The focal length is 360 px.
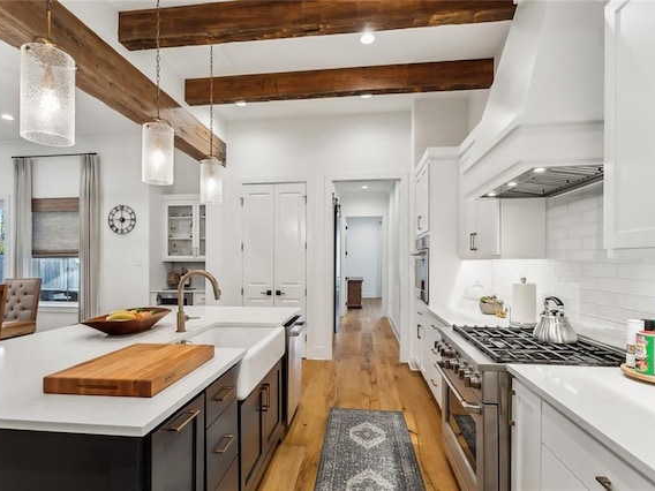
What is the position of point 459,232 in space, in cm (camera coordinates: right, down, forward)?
(121, -12, 333)

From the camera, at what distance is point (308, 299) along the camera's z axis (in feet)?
15.3

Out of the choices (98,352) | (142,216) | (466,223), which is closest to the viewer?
(98,352)

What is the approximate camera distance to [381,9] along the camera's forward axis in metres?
2.47

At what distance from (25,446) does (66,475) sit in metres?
0.14

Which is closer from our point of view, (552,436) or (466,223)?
(552,436)

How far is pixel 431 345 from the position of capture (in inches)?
127

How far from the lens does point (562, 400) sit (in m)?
1.17

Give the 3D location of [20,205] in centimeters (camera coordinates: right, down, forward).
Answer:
(-456, -59, 515)

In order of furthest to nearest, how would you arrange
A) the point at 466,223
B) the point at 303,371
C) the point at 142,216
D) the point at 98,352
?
1. the point at 142,216
2. the point at 303,371
3. the point at 466,223
4. the point at 98,352

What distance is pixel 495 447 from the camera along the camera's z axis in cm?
160

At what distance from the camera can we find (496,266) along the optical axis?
128 inches

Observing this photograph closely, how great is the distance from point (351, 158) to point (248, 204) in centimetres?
150

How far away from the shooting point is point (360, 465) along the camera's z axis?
7.58 ft

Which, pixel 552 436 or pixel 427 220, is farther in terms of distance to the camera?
pixel 427 220

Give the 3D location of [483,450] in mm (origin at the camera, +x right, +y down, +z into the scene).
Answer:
(697, 915, 1621)

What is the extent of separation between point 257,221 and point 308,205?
73 centimetres

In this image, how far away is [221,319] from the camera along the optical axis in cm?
249

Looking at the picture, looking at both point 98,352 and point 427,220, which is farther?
point 427,220

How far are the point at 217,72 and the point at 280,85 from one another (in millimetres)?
680

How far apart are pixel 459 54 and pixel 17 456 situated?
13.2 feet

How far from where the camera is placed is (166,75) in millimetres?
3461

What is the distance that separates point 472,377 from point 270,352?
109 cm
